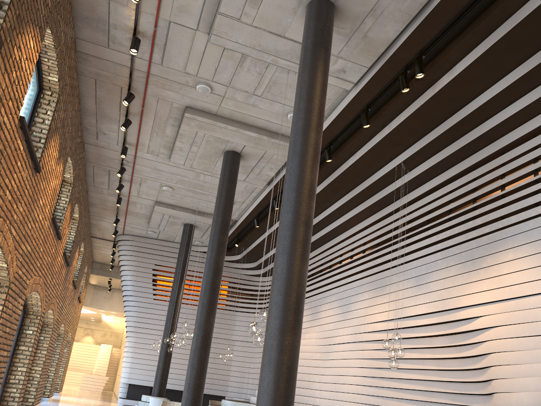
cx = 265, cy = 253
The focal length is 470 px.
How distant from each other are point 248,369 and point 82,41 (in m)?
12.1

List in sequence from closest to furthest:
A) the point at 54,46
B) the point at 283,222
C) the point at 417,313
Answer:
the point at 283,222
the point at 54,46
the point at 417,313

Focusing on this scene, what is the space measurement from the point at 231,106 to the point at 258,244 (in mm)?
7042

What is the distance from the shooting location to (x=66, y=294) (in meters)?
14.3

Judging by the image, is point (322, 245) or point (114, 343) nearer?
point (322, 245)

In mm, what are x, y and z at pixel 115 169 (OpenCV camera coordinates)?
(-3818, -2142, 11883)

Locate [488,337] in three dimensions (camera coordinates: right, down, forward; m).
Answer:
(3.21, 1.21, 6.69)

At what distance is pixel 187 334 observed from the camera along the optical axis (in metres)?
10.2

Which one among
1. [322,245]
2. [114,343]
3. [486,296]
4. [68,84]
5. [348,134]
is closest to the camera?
[486,296]

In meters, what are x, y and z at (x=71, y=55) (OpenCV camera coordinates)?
(-3.06, -3.13, 7.36)

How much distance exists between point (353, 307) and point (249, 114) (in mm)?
4836

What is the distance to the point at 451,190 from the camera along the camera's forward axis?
8.26m

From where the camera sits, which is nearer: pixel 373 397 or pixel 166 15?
pixel 166 15

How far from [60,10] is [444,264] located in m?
6.85

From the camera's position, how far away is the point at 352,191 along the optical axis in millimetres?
10395

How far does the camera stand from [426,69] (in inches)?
268

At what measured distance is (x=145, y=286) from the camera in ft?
56.1

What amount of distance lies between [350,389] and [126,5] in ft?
26.9

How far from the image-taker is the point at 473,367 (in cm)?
718

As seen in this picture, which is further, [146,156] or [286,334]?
[146,156]

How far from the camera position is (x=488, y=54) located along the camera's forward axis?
6048mm

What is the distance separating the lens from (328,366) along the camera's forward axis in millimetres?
11110

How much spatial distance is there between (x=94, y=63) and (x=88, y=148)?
11.1ft
